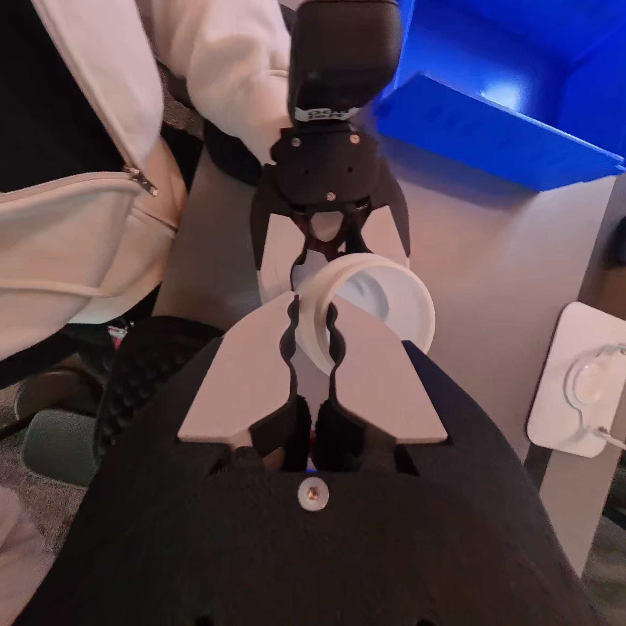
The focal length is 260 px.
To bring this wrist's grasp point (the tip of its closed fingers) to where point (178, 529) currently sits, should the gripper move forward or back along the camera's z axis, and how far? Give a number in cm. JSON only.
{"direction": "back", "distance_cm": 9.9}

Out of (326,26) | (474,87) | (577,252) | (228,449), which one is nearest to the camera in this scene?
(228,449)

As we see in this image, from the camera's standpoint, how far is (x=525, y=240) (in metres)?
0.379

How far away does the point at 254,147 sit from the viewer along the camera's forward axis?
0.246 metres

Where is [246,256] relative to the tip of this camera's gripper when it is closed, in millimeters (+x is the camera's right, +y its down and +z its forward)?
(-75, -57, 159)

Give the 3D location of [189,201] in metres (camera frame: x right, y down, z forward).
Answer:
(-0.135, -0.121, 0.287)

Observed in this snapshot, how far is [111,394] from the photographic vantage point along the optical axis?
0.268 m

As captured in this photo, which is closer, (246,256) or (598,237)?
(246,256)

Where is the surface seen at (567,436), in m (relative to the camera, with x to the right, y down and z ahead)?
(0.403, 0.195, 0.416)

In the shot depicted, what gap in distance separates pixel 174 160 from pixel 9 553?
0.367 m

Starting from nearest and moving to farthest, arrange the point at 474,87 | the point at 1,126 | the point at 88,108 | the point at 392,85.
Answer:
the point at 1,126 < the point at 88,108 < the point at 392,85 < the point at 474,87

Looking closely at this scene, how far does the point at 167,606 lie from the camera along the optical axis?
38 millimetres

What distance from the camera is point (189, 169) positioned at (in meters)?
0.329

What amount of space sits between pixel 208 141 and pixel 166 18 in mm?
90

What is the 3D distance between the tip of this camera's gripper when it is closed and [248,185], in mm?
218

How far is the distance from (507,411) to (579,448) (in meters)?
0.158

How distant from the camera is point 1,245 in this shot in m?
0.148

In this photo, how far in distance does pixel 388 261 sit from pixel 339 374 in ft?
0.241

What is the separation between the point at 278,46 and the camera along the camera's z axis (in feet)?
0.706

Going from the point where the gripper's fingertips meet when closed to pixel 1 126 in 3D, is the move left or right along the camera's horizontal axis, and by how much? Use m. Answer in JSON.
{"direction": "left", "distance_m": 0.161}

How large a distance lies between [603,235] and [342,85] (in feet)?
1.754

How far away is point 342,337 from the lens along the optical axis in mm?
97

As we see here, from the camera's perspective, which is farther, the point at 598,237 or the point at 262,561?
the point at 598,237

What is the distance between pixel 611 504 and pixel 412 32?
2353 mm

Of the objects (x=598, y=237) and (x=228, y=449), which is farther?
(x=598, y=237)

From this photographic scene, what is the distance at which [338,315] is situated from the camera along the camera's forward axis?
0.357ft

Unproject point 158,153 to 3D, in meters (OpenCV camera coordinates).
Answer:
(-0.162, -0.167, 0.275)
